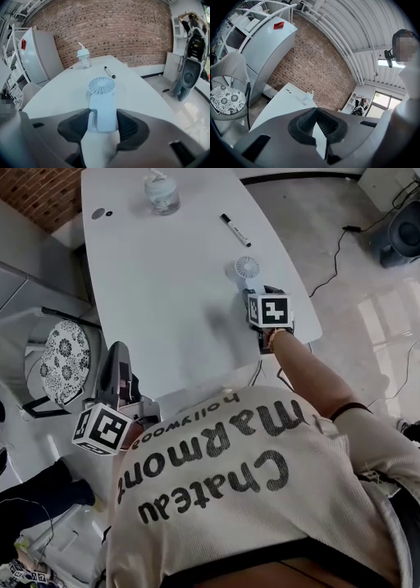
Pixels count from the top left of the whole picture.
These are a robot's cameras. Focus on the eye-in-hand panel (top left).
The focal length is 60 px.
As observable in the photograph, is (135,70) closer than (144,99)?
No

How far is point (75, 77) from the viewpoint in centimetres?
34.7

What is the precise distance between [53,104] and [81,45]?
0.432 meters

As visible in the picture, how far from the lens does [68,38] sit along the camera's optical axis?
34.05 inches

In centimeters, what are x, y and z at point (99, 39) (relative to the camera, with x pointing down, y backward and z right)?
(-91.1, -96.2, -10.2)

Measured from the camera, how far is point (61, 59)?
3.574 feet

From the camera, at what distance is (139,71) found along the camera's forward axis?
57.12 inches

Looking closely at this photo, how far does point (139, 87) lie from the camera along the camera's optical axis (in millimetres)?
176

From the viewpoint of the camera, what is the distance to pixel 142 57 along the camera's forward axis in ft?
4.034

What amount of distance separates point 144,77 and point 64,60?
2.215 m

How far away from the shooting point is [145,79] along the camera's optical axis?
1.491 meters

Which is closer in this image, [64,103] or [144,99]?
[144,99]

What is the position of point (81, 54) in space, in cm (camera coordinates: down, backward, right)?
(-22.5, -38.3, -17.7)

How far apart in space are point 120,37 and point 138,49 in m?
0.506

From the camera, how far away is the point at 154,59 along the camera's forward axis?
1.268 m

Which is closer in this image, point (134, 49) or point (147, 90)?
point (147, 90)

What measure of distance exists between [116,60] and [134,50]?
1020 millimetres
